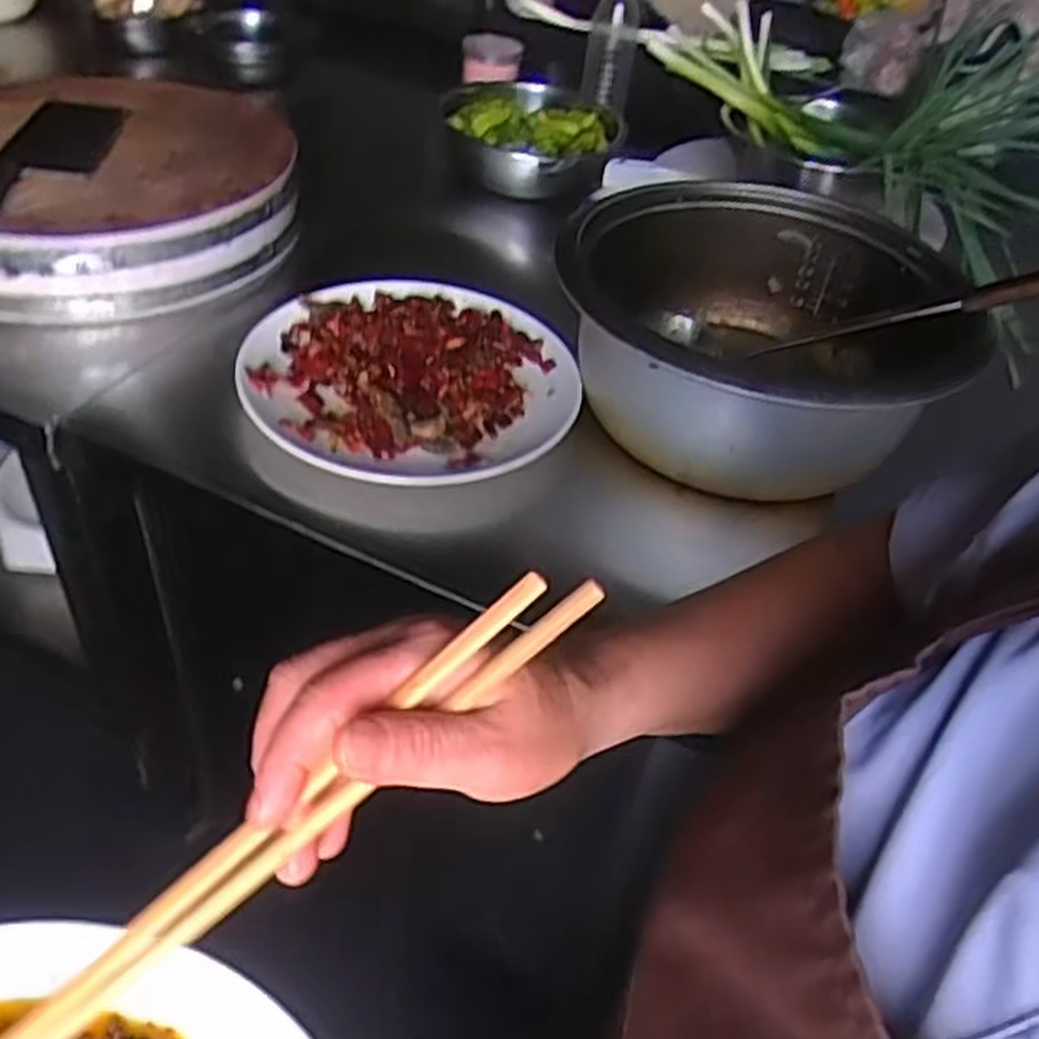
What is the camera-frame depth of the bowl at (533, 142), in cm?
124.1
